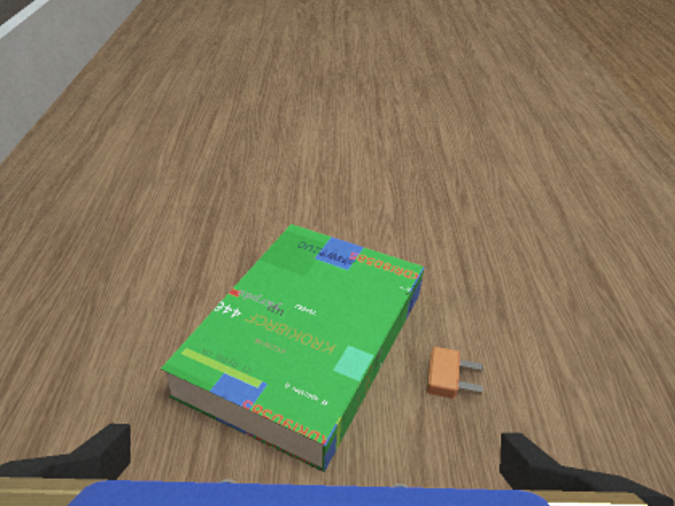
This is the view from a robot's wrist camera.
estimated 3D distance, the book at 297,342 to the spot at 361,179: 0.296 m
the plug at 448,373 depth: 0.435 m
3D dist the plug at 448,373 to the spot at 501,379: 0.048 m
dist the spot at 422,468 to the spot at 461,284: 0.198 m
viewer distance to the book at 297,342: 0.424 m
